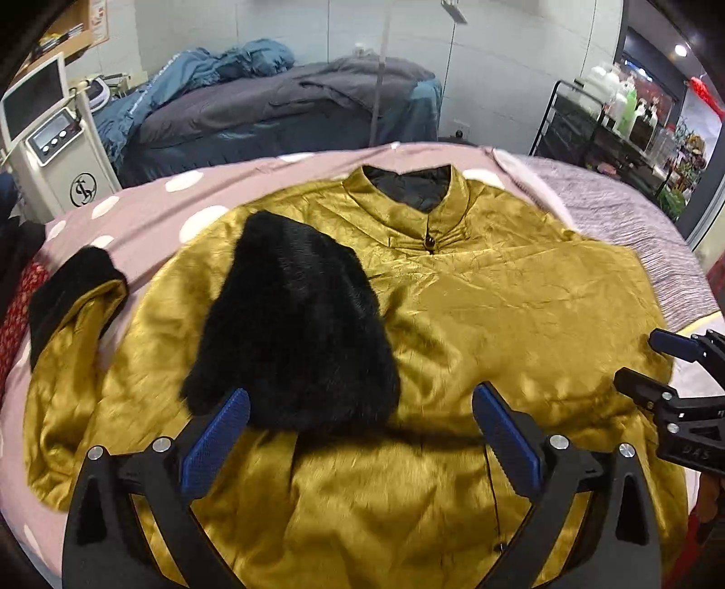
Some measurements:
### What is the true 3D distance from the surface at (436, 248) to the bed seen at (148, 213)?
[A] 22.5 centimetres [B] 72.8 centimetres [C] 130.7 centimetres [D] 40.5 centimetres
D

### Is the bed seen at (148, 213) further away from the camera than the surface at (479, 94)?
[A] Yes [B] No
B

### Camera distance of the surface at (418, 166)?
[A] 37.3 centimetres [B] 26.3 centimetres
A

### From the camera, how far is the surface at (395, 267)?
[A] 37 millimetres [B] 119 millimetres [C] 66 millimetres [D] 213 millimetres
D

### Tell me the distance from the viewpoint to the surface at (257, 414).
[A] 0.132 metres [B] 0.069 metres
A

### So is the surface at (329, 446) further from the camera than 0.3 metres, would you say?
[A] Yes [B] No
B

